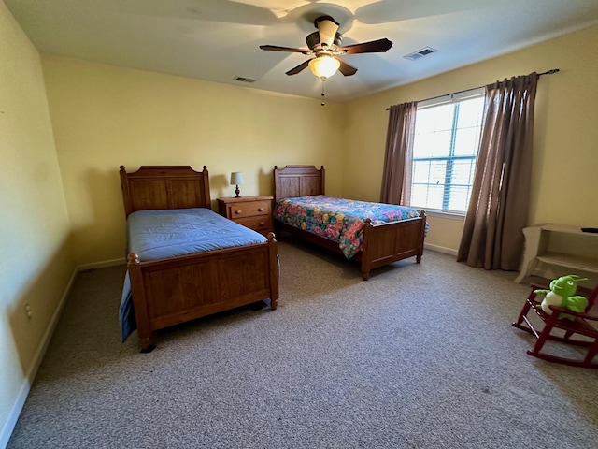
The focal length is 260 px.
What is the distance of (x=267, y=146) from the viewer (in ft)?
15.4

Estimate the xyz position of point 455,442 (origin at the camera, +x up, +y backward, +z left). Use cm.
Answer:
(-106, -126, -76)

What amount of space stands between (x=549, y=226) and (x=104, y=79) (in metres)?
5.57

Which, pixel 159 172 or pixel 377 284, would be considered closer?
pixel 377 284

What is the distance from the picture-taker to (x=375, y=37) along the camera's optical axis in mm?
2707

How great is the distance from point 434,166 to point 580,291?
2251 mm

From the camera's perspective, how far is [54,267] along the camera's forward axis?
2527 mm

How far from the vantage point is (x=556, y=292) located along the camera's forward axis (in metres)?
1.86

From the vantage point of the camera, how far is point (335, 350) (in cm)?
192

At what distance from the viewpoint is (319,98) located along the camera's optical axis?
5.06m

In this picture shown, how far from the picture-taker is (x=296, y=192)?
16.4 ft

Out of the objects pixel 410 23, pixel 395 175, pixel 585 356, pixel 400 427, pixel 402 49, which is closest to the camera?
pixel 400 427

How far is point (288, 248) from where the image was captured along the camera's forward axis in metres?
4.39

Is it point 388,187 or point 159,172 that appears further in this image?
point 388,187

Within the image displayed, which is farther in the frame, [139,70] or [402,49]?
[139,70]

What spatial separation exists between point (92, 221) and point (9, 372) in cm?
254

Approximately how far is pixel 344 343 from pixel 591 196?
305 centimetres

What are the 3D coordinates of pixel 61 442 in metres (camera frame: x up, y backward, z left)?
(-1.07, -1.28, 1.17)

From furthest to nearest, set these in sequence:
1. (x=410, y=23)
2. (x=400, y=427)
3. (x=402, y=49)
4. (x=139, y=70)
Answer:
(x=139, y=70) → (x=402, y=49) → (x=410, y=23) → (x=400, y=427)

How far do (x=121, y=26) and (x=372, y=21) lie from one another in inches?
92.3

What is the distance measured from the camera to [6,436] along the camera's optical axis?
50.2 inches

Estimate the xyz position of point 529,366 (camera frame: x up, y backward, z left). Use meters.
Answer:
(-0.96, -1.75, -1.56)

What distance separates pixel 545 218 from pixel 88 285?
5389mm
